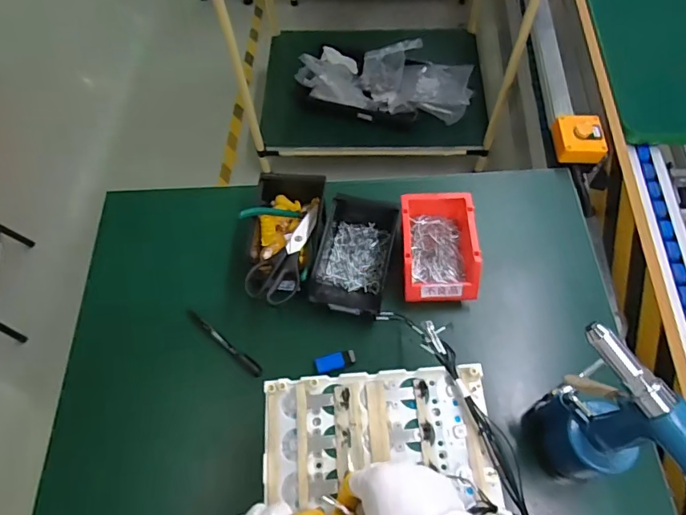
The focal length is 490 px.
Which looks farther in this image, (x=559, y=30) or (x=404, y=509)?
(x=559, y=30)

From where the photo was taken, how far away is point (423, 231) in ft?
2.461

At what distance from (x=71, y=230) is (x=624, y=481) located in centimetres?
197.9

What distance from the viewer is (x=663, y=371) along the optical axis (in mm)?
675

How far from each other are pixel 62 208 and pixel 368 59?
134.3 centimetres

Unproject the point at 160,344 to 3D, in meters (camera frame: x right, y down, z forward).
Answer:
(-0.293, 0.140, 0.789)

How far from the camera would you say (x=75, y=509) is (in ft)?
2.151

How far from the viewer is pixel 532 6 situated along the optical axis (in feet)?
4.311

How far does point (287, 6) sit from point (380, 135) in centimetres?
123.0

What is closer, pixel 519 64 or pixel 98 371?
pixel 98 371

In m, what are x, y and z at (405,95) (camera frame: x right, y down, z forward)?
(0.240, -0.614, 1.837)

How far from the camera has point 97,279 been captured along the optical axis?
2.559 feet

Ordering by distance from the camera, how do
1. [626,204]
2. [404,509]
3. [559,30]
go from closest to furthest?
[404,509], [626,204], [559,30]

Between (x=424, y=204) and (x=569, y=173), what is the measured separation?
0.980 feet

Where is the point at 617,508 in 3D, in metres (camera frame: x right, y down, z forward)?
(0.351, 0.321, 0.610)

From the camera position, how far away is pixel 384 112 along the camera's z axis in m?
1.795

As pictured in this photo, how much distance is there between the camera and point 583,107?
103.6 cm

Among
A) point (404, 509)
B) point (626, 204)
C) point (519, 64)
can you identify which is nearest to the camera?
point (404, 509)

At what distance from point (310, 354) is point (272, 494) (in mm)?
279

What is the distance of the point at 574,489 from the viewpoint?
24.57 inches

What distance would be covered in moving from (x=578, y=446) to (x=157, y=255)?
0.698 m

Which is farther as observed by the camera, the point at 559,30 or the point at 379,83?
the point at 379,83

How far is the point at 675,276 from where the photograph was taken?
29.82 inches
